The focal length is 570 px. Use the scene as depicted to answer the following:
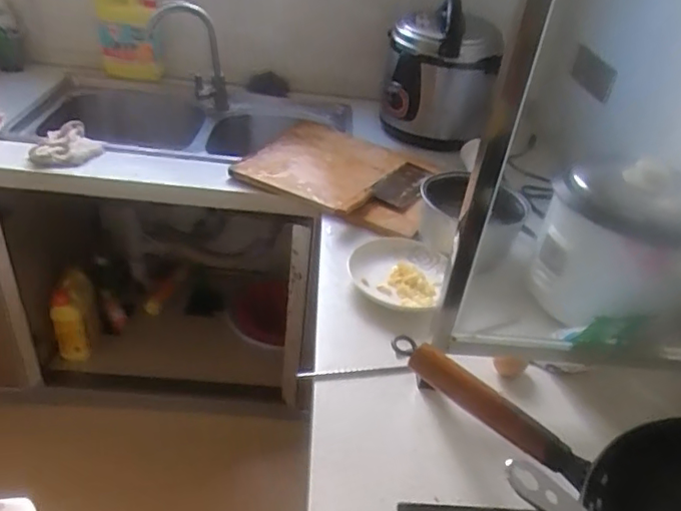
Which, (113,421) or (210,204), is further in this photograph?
(113,421)

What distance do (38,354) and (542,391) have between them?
119.9 centimetres

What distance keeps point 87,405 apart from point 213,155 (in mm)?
791

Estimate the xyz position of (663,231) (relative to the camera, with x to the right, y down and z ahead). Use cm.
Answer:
(45.8, -3.3, 80.8)

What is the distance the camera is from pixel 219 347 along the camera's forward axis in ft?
5.138

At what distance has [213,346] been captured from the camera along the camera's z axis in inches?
61.90

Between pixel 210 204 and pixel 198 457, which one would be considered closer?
pixel 210 204

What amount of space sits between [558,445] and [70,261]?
4.165 ft

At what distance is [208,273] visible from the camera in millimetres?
1928

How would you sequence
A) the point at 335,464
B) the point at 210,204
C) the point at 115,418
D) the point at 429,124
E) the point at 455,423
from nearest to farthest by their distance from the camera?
the point at 335,464, the point at 455,423, the point at 210,204, the point at 429,124, the point at 115,418

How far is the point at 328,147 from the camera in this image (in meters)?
1.273

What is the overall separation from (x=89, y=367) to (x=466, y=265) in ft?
3.838

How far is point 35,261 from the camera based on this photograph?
134.4cm

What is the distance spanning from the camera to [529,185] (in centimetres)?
119.1

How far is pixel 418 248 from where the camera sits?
96.3 cm

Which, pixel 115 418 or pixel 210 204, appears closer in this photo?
pixel 210 204

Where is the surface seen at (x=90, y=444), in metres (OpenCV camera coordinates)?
(-0.663, 0.501, 1.512)

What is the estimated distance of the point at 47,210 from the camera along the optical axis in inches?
48.95

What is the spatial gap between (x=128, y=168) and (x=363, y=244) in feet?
1.685

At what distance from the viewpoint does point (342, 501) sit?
1.961 ft

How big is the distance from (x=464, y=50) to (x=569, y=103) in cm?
35.9

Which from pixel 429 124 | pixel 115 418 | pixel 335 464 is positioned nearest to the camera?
pixel 335 464

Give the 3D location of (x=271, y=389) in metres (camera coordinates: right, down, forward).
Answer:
(-0.183, 0.357, 1.521)
